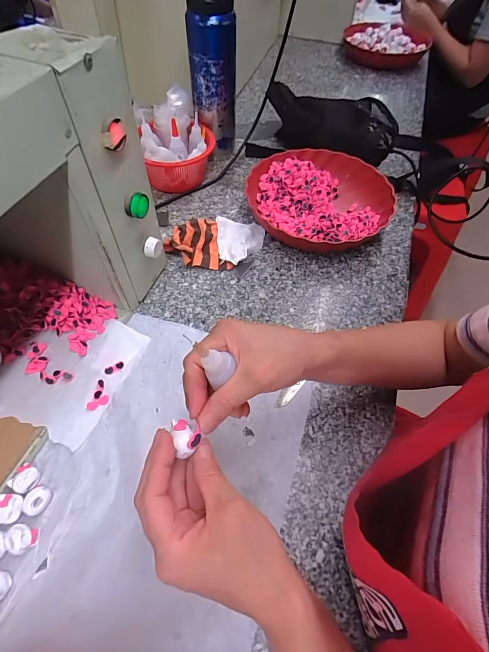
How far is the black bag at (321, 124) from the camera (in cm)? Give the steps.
Opposite edges: (247, 144), (387, 155)
Real size ≈ 28.8 cm
Size in pixels = √((387 − 247)² + (155 − 144)²) = 140 px
Focal length ≈ 350 px
Distance = focal length × real size / size in pixels = 350 × 28.8 / 140 = 72.0 cm
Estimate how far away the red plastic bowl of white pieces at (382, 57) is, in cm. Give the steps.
Opposite edges: (342, 44), (429, 48)
Real size ≈ 25.5 cm
Size in pixels = √((429 − 342)² + (48 − 44)²) = 87 px
Distance = focal length × real size / size in pixels = 350 × 25.5 / 87 = 102.6 cm
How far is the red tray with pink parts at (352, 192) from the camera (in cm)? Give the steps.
Opposite edges: (246, 198), (396, 198)
Real size ≈ 25.9 cm
Size in pixels = 396 − 246 = 150 px
Distance = focal length × real size / size in pixels = 350 × 25.9 / 150 = 60.4 cm
